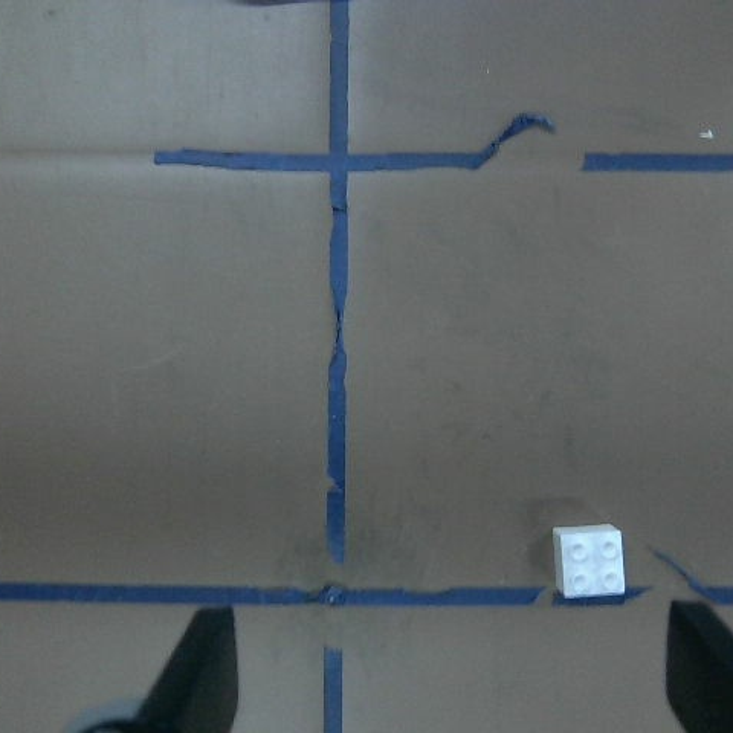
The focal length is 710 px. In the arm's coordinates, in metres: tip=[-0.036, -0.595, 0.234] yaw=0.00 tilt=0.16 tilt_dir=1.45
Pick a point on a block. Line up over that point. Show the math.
Block: pixel (587, 550)
Going straight down, the gripper lands at: (412, 491)
Gap right in the image ≈ 0.089 m
Gap up in the image ≈ -0.030 m
Image right, in the arm's axes = (cos(yaw), sin(yaw)) = (cos(0.00), sin(0.00)) = (1.000, 0.000)
Image up, in the arm's axes = (-sin(yaw), cos(yaw)) = (0.000, 1.000)
Move = gap right × image right + gap up × image up = 0.089 × (1.000, 0.000) + (-0.030) × (0.000, 1.000) = (0.089, -0.030) m
New position = tip + move = (-0.036, -0.595) + (0.089, -0.030) = (0.053, -0.625) m
Length of the move = √(0.089² + (-0.030)²) = 0.094 m
Lined up to begin with (within 0.02 m)? 0.094 ≥ 0.02, so no
